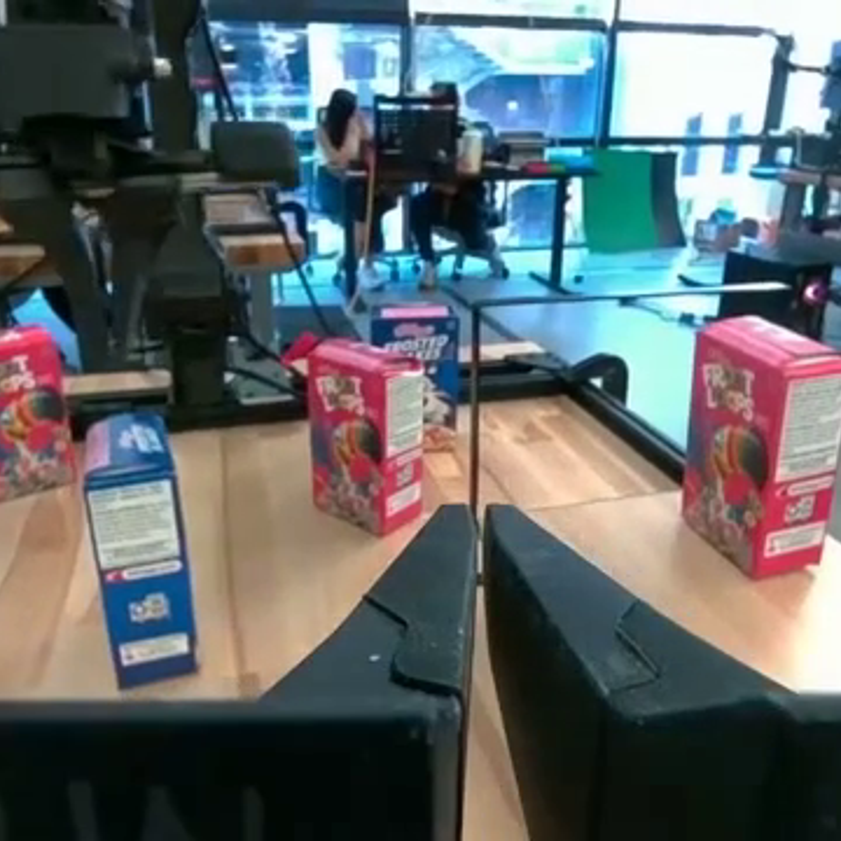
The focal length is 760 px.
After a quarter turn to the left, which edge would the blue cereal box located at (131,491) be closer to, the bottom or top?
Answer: bottom
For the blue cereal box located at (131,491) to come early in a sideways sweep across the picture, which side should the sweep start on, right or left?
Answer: left
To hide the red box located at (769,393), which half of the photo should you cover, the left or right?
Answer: right
